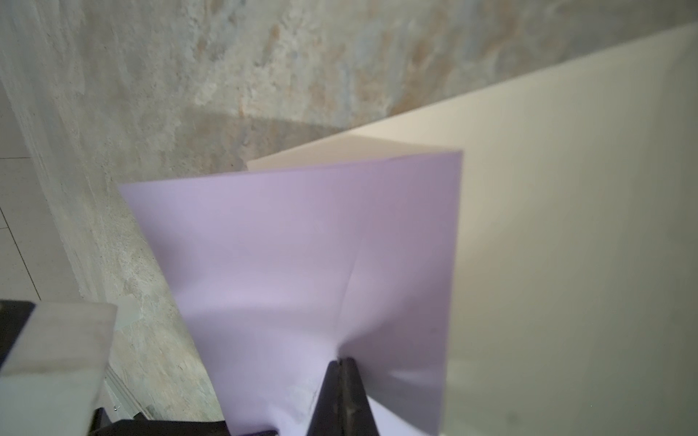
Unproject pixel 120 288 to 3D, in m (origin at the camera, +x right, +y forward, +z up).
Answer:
(-0.241, 0.273, -0.055)

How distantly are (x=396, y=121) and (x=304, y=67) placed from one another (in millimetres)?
36

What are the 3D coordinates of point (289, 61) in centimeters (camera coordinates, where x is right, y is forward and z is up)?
(-1.5, 8.0, 5.3)

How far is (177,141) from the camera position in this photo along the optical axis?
0.424 ft

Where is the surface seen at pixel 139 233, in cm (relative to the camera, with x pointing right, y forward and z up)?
(-15.7, 19.5, 0.2)

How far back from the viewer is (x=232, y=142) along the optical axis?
0.345 ft

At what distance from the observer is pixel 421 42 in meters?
0.058

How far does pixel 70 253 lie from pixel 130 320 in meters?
0.243

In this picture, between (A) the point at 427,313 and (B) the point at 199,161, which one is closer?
(A) the point at 427,313

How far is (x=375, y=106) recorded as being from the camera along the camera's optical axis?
68mm

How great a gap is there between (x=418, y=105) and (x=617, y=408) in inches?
3.16

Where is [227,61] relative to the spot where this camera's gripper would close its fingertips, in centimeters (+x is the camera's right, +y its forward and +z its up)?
(-4.1, 0.0, 11.3)

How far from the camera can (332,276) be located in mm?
87

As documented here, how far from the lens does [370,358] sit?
9.0cm

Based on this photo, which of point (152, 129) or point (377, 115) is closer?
point (377, 115)

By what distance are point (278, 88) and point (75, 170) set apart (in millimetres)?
292

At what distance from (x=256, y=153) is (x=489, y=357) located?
10.3 cm

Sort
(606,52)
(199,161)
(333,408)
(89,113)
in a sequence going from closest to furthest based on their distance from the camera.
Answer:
(606,52) → (333,408) → (199,161) → (89,113)

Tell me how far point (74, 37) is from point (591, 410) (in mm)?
306

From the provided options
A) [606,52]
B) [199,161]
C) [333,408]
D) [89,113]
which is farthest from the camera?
[89,113]

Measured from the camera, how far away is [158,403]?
1.052 feet

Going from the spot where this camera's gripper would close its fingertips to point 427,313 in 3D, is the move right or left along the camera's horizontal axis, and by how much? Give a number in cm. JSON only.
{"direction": "right", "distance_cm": 2.9}

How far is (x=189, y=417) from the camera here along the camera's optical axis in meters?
0.256

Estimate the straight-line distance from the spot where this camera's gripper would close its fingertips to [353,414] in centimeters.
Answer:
3.1

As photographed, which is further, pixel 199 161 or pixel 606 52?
pixel 199 161

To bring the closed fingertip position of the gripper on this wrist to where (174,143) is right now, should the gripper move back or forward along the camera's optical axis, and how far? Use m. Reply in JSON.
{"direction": "forward", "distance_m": 0.037}

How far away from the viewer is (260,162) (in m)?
0.098
